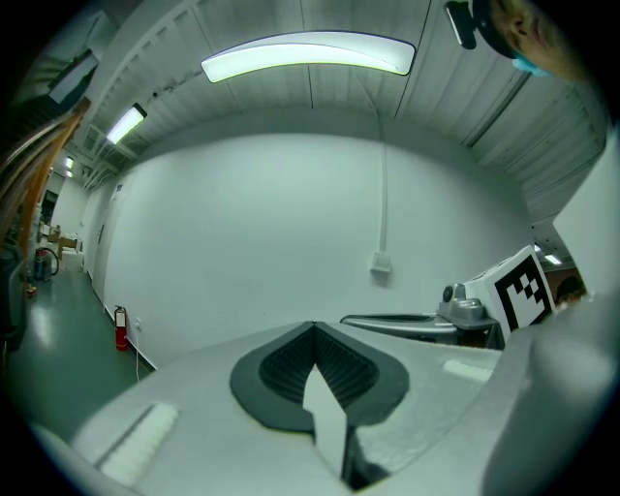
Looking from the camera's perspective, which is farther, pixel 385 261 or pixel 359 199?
pixel 359 199

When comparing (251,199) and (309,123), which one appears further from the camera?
(309,123)

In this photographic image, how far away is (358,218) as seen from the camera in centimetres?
73.3

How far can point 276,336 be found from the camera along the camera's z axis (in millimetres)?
88

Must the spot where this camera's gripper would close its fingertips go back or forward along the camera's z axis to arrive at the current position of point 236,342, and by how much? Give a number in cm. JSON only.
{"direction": "back", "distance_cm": 3.7}

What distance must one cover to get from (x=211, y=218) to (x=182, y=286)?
486mm

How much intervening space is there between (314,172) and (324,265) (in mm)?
546

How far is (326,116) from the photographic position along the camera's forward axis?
2.968 ft

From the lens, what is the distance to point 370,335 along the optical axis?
8.0cm

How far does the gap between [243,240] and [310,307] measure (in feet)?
1.659

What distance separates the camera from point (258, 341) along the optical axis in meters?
0.078

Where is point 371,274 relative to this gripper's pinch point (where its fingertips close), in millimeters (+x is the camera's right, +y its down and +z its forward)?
(283, 70, 568)

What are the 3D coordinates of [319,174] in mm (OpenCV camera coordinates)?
(43, -439, 800)

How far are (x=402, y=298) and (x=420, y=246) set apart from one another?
0.975ft

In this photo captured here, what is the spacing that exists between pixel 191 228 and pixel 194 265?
267 millimetres

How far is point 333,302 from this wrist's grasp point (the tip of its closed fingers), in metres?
0.602

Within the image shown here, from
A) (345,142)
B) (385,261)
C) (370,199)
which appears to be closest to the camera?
(385,261)

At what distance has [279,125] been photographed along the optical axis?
3.044 feet

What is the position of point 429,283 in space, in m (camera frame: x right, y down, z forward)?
(0.623, 0.180, 0.641)

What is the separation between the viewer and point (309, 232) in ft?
2.427

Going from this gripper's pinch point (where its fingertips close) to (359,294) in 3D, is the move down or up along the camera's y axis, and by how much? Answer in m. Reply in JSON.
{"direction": "down", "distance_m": 0.166}

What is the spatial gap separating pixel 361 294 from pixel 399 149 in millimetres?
980

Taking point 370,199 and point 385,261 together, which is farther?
point 370,199

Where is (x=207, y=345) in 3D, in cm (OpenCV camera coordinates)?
(-62.1, 57.3, 66.8)

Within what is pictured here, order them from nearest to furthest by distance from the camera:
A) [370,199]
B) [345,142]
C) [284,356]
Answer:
[284,356] < [370,199] < [345,142]

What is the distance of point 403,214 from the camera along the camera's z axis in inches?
28.21

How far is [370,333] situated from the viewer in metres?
0.083
